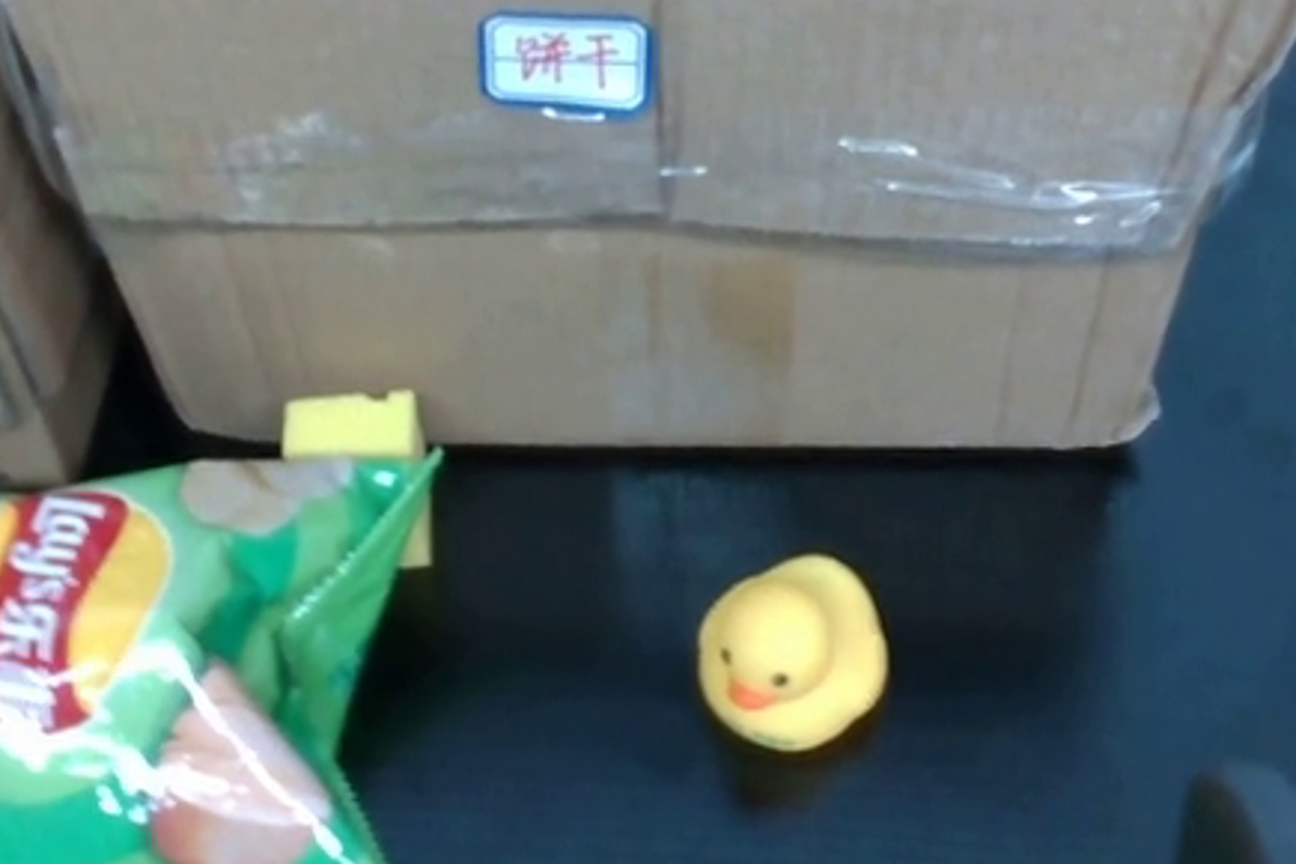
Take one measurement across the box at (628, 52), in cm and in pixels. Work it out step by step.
True span ≈ 28.1 cm
Edges: (22, 52), (1285, 52)
Apparent span = 1285 − 22 = 1263 px
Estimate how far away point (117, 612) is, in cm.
41.4
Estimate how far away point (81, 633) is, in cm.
41.1
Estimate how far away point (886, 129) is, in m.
0.413
